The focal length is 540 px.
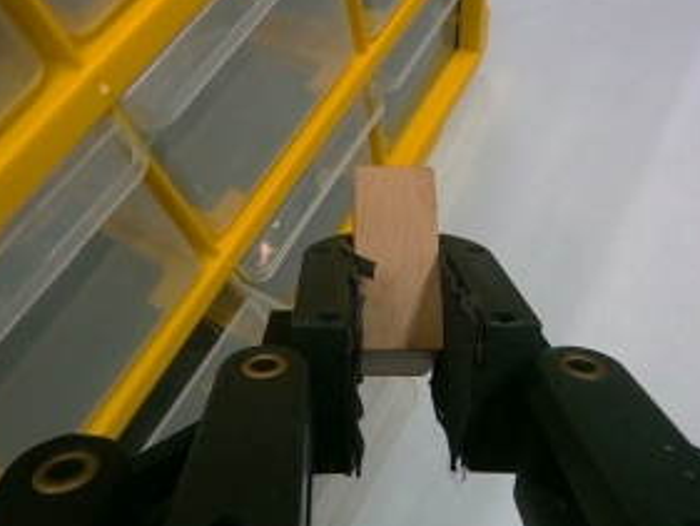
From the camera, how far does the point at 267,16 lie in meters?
0.189

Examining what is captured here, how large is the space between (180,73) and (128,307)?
81 mm

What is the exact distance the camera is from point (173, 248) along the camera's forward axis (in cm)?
19.2

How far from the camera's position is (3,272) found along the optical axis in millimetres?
126

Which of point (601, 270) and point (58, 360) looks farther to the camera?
point (601, 270)

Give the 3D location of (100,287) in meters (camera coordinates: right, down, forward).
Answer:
(-0.079, 0.008, 0.170)

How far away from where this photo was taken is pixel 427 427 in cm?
28.6

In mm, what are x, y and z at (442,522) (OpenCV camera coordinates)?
(45, 127, 263)

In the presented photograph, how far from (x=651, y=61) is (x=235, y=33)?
33.9 cm

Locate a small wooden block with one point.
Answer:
(394, 248)

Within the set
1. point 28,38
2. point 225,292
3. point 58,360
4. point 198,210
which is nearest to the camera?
point 28,38

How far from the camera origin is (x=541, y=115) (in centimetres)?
37.2

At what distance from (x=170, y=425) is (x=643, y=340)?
0.244m

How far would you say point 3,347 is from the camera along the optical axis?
14.8cm

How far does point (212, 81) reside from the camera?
178mm

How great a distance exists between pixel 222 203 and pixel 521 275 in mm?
189

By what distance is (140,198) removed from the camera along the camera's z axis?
0.556 feet

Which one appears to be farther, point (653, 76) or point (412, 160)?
point (653, 76)
